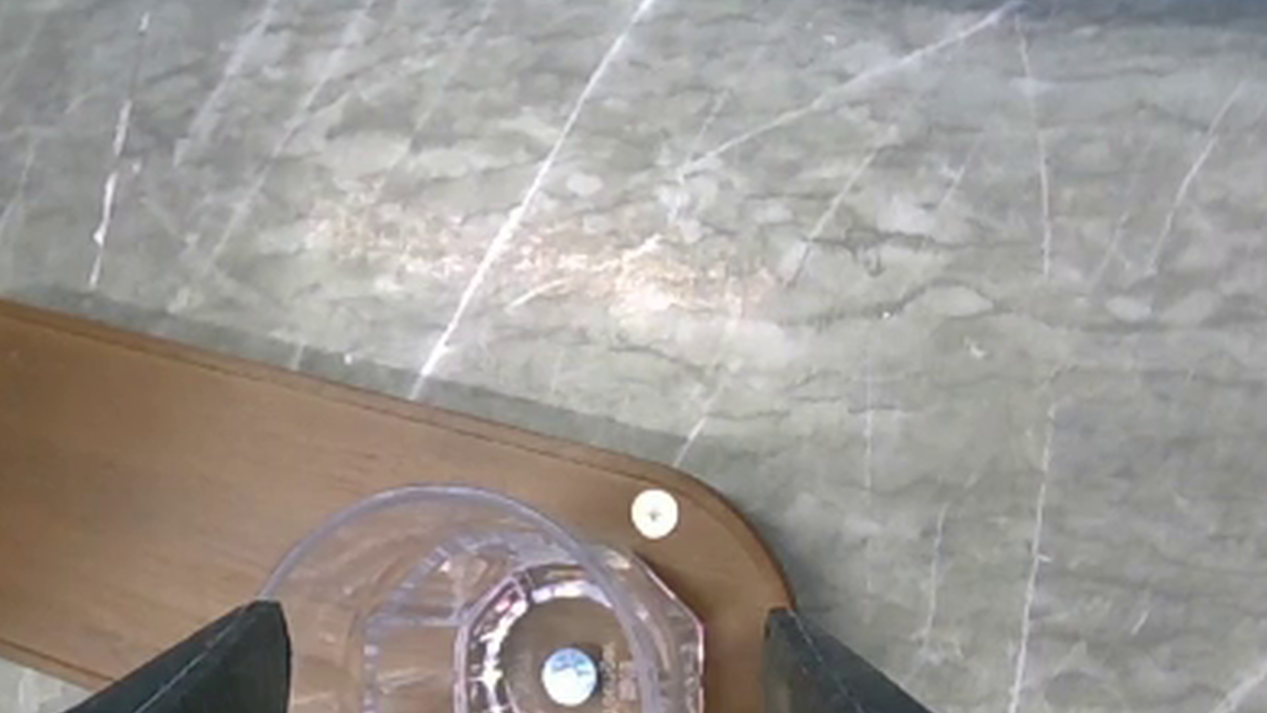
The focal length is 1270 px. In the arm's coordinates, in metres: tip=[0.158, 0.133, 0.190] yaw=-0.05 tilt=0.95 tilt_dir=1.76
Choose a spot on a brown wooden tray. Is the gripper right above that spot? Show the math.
Brown wooden tray: at (82, 485)
Spot straight below the gripper: (763, 580)
Error right in the image ≈ -0.194 m
Error up in the image ≈ 0.025 m
Image right, in the arm's axes = (cos(yaw), sin(yaw)) = (cos(-0.05), sin(-0.05)) = (0.999, -0.050)
Image up, in the arm's axes = (-sin(yaw), cos(yaw)) = (0.050, 0.999)
Move = error right × image right + error up × image up = -0.194 × (0.999, -0.050) + 0.025 × (0.050, 0.999) = (-0.193, 0.035) m
Target = tip + move = (0.158, 0.133) + (-0.193, 0.035) = (-0.035, 0.168) m
Length of the move = √((-0.193)² + 0.035²) = 0.196 m
Lined up (within 0.02 m)? 0.196 ≥ 0.02, so no
